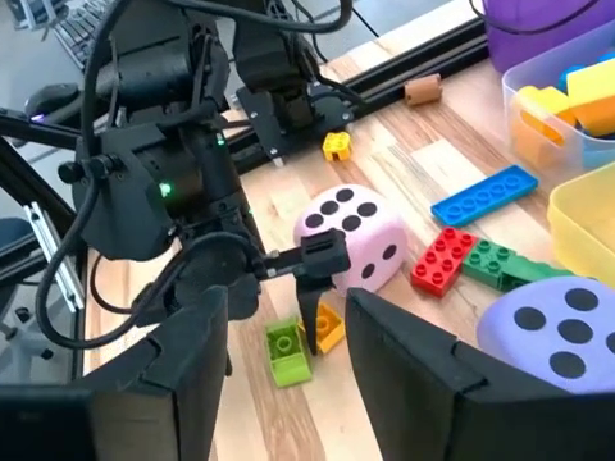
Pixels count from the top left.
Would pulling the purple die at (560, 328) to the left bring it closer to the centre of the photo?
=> yes
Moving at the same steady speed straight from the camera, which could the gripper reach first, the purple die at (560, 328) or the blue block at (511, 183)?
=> the purple die
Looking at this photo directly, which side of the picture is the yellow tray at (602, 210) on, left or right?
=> right
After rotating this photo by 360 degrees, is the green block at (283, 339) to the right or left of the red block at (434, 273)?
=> left
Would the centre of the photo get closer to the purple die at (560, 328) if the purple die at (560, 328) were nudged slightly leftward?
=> yes
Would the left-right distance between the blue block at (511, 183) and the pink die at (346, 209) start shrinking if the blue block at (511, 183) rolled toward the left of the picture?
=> yes
